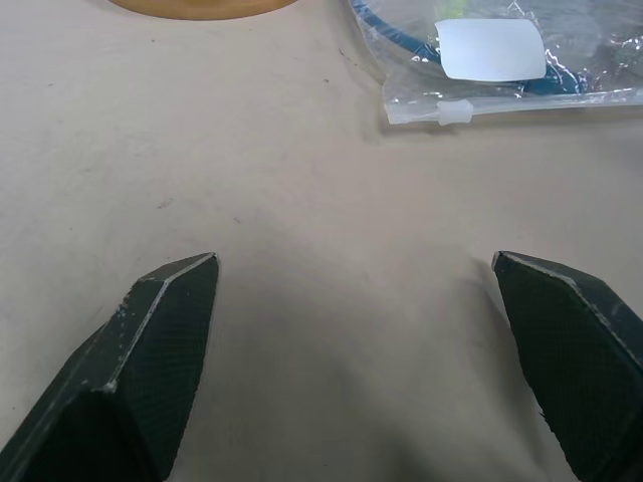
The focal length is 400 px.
How far away does the spot at (233, 411) sit from the point where this was shot? (Unit: cm) No need to be exact.
Answer: 9
What depth would a depth sensor at the camera report for the spot at (476, 432)? (Unit: cm) No need to be exact.
Answer: 8
Could you figure out which of the spot at (278, 59) and the spot at (408, 254) is farther away?
Answer: spot at (278, 59)
camera to the spot at (492, 43) distance pls
(Unit: cm) No need to be exact.
Answer: 15
What's the distance to the spot at (462, 32) from the camera position? (Unit: cm) No need to be exact.
Answer: 15
In this picture, how far from the camera is the spot at (512, 385)? (Unit: cm) No need to be exact.
Answer: 9
How far is the spot at (492, 43) away from the spot at (476, 432)? (Unit: cm) No need to be exact.
Answer: 14
The spot at (462, 32) and the spot at (512, 385): distance? (Unit: cm) No need to be exact.
Answer: 13
